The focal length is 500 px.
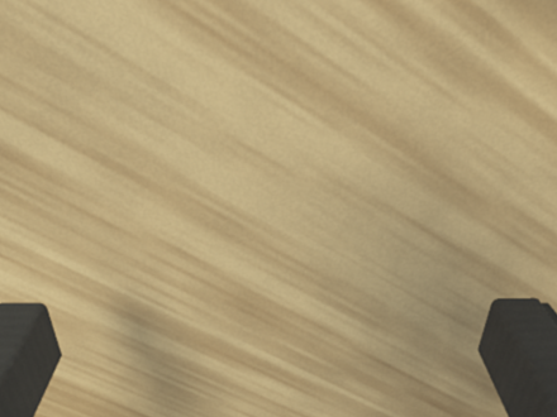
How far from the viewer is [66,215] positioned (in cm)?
11.6

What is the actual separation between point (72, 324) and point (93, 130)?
56mm

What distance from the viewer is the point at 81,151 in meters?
0.108

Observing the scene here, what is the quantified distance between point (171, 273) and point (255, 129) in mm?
43

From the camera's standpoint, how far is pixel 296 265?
121 millimetres

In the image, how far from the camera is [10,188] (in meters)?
0.113

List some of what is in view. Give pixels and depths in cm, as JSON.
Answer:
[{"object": "tray", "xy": [291, 193], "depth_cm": 11.1}]

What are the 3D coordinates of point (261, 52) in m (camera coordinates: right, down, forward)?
(-0.003, -0.030, 0.096)

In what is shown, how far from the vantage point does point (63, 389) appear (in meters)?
0.145

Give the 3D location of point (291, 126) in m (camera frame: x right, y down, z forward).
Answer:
(0.003, -0.017, 0.103)

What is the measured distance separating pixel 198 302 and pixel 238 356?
21mm

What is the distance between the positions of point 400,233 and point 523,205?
2.7 cm

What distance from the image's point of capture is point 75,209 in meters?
0.115

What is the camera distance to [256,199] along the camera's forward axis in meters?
0.112

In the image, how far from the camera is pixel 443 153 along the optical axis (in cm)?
10.5
